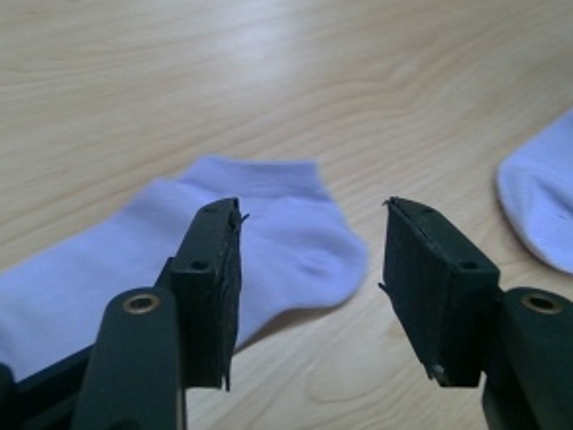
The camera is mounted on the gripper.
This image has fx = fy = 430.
In camera coordinates, the surface at <132, 175> has a depth of 0.206 m.
The estimated depth of the surface at <32, 209> from the camera is 0.190 m.
The surface at <4, 281> sits 0.166 m from the camera.
The distance from the camera to the surface at <369, 28> comes out to 0.292 m.
From the lens, the surface at <436, 126> is about 0.246 m away.
The camera is separated from the surface at <350, 381> by 0.166 m.
In camera coordinates, the surface at <493, 348> has a depth of 0.073 m.
